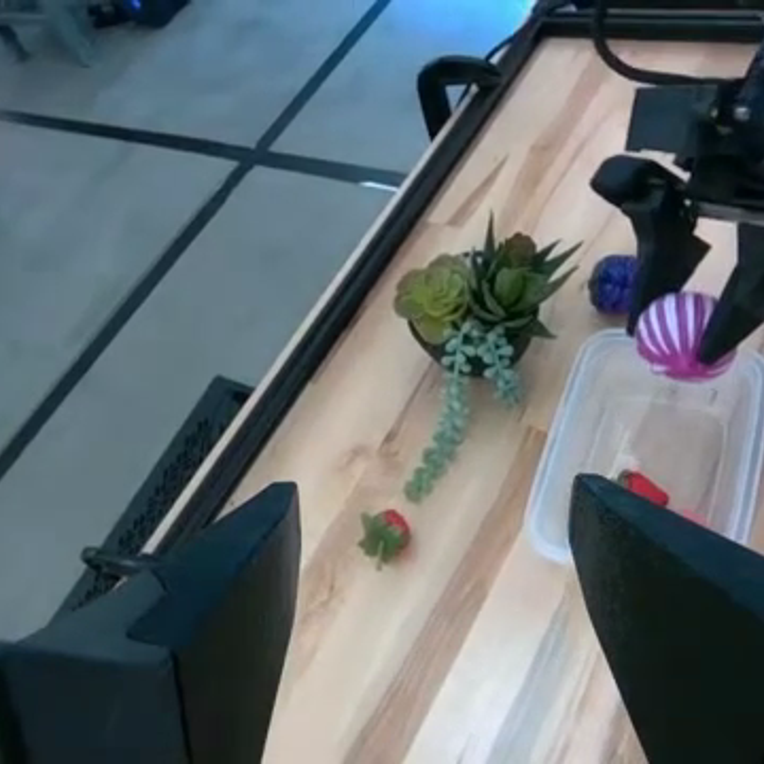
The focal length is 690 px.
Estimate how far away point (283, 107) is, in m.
2.421
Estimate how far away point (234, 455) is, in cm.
57.7
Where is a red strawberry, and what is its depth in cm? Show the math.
Pixel: (387, 529)
Edges: (363, 552), (400, 514)
Size in pixels = sqrt((400 - 363)^2 + (552 - 514)^2) = 53 px
Real size: about 3.7 cm
Distance = focal length * real size / size in pixels = 690 * 3.7 / 53 = 48.2 cm
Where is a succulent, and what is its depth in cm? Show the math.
Pixel: (438, 285)
Edges: (410, 322), (468, 263)
Size in pixels = sqrt((468 - 410)^2 + (322 - 263)^2) = 83 px
Real size: about 6.1 cm
Distance = focal length * real size / size in pixels = 690 * 6.1 / 83 = 50.7 cm
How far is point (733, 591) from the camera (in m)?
0.067
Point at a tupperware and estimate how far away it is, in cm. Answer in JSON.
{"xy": [680, 431], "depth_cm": 47.9}
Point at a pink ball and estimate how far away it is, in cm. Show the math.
Pixel: (669, 330)
Edges: (668, 296), (693, 379)
Size in pixels = sqrt((693 - 668)^2 + (379 - 296)^2) = 87 px
Real size: about 4.9 cm
Distance = focal length * real size / size in pixels = 690 * 4.9 / 87 = 38.9 cm
